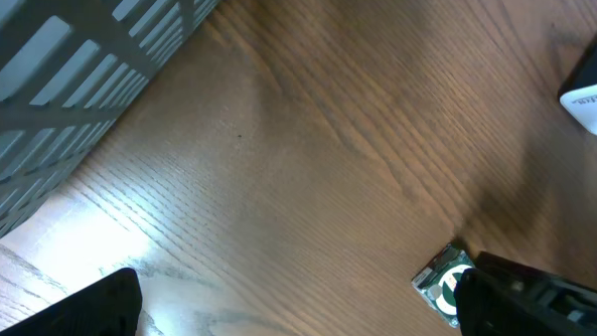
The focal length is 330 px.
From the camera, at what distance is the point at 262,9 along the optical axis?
290 mm

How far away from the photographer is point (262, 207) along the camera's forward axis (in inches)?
12.23

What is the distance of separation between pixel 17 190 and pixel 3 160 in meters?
0.057

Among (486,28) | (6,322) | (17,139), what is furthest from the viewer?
(486,28)

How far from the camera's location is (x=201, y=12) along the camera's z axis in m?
0.245

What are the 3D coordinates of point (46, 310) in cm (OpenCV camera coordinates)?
(-5.5, 3.1, 6.9)

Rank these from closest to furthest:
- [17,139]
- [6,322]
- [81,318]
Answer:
[81,318] → [17,139] → [6,322]

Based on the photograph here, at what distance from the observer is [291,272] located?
0.325 metres

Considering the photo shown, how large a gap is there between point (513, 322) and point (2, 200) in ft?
0.702

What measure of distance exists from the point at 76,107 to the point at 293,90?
186 millimetres

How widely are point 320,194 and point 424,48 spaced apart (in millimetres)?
182

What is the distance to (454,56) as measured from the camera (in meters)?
0.343

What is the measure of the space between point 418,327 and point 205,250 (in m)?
0.256

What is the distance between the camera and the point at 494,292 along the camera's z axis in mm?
78

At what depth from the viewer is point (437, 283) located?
0.342 meters

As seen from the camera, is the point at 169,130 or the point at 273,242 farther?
the point at 273,242

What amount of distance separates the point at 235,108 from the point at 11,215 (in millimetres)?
175

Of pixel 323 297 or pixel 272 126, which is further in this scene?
pixel 323 297

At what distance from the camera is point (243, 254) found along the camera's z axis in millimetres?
311

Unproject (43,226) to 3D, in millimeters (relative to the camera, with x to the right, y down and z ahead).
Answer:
(-213, 49, 267)

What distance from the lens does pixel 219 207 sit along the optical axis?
0.987 feet

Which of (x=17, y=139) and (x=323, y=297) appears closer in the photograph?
(x=17, y=139)

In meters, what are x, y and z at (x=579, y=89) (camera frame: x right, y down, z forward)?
(0.302, -0.085, 0.353)
